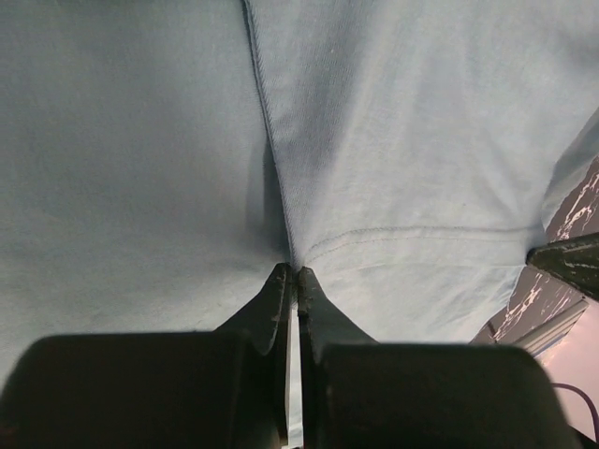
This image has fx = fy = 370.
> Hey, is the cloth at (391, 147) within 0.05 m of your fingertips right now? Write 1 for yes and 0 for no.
0
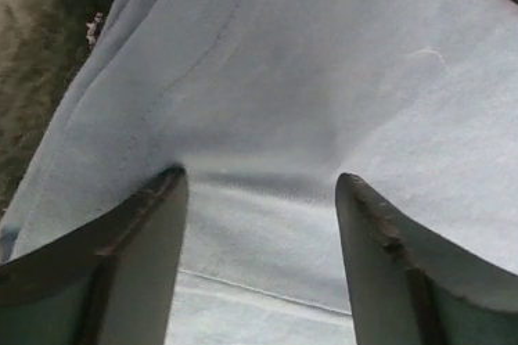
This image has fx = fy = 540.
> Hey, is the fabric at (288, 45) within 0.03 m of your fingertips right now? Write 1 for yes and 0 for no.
0
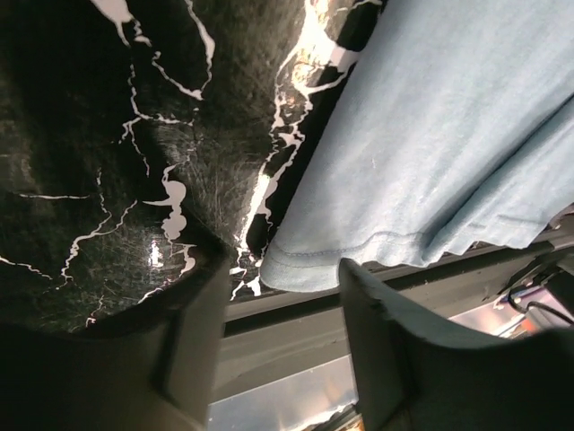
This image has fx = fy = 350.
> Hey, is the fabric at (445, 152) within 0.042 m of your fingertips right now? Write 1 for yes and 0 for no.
0
